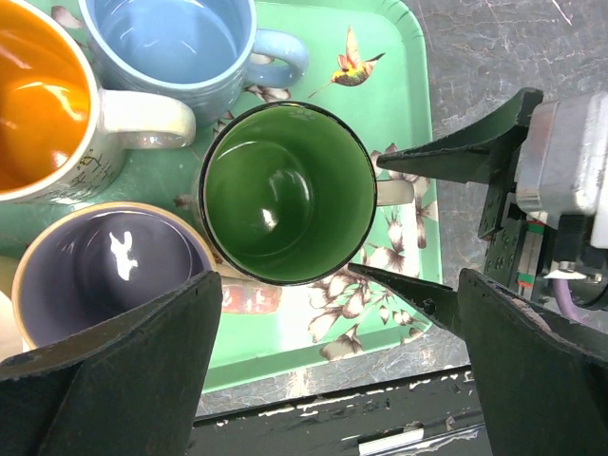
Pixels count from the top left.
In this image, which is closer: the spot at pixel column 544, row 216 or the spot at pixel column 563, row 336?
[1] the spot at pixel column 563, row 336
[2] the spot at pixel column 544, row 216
[1] the spot at pixel column 563, row 336
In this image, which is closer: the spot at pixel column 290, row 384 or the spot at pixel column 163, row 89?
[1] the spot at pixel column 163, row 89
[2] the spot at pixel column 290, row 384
[1] the spot at pixel column 163, row 89
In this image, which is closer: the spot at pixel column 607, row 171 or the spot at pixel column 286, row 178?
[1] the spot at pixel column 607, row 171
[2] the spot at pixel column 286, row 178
[1] the spot at pixel column 607, row 171
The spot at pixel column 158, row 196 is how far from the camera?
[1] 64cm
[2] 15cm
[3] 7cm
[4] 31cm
[4] 31cm
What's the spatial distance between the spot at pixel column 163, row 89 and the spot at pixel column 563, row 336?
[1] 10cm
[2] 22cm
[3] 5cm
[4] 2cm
[2] 22cm
